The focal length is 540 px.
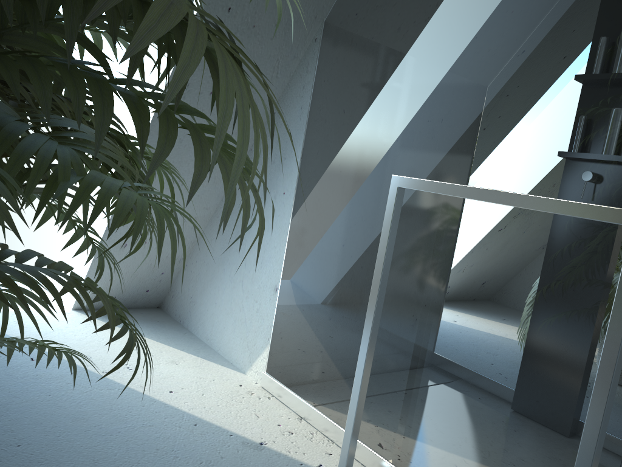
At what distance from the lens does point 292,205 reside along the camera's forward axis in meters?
1.98

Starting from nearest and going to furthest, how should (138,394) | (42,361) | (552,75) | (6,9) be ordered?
(6,9)
(552,75)
(138,394)
(42,361)

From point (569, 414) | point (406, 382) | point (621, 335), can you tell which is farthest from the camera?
point (406, 382)

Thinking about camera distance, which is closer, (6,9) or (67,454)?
(6,9)

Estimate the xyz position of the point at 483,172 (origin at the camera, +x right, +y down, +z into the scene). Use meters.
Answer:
(0.43, -0.15, 1.35)

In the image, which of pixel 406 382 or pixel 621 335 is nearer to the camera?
pixel 621 335

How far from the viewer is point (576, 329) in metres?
1.15

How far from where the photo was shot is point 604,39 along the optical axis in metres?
1.14

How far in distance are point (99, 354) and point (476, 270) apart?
1.50 meters

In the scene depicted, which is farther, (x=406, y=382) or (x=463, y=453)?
(x=406, y=382)

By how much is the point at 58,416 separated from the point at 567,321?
1411 mm

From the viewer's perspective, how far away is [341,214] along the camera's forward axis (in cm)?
177

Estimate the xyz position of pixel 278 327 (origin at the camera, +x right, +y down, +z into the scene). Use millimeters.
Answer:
(-120, 348, 1997)

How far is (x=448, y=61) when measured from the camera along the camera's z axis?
1.46 metres

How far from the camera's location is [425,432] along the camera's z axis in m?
1.44

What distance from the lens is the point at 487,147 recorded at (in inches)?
53.2

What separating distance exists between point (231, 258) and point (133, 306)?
2.50ft

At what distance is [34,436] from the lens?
147cm

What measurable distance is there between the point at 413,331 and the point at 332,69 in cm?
93

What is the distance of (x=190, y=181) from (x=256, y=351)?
747 mm

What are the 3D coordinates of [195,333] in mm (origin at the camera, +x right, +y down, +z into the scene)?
(-539, 465, 2508)

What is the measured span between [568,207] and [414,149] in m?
0.56

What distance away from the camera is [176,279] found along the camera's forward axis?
8.87 feet
